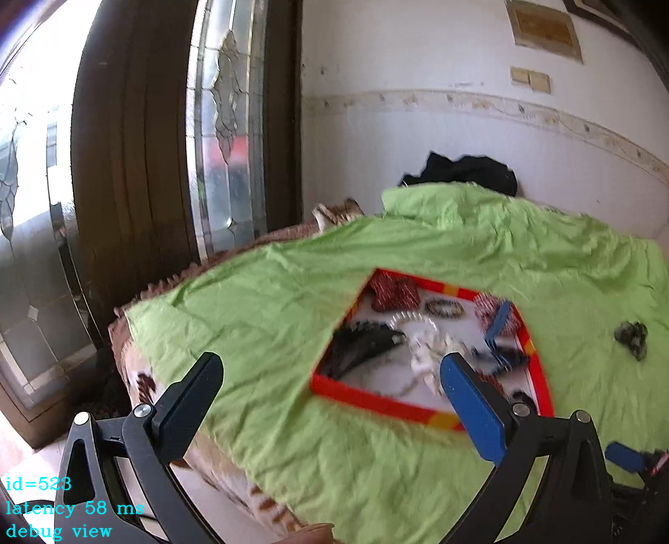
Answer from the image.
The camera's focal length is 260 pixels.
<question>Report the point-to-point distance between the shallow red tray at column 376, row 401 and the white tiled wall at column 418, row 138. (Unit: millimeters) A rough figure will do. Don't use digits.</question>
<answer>one thousand twenty-nine millimetres</answer>
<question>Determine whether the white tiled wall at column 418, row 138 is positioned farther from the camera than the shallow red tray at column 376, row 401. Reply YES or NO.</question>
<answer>YES</answer>
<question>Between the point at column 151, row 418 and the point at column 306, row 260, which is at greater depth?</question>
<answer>the point at column 306, row 260</answer>
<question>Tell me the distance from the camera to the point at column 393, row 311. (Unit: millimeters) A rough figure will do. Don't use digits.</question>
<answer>three hundred seventy millimetres</answer>
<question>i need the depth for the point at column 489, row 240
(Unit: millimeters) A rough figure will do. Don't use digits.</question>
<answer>five hundred ninety-five millimetres</answer>
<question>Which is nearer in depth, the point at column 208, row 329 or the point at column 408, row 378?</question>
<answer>the point at column 408, row 378</answer>
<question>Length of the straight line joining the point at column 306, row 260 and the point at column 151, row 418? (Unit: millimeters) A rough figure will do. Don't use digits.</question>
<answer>four hundred sixty-two millimetres</answer>
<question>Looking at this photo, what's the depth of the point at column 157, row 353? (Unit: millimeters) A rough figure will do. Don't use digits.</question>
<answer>two hundred eighty-four millimetres</answer>
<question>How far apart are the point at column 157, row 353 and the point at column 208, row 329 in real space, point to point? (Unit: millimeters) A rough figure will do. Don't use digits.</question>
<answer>eighty-eight millimetres</answer>
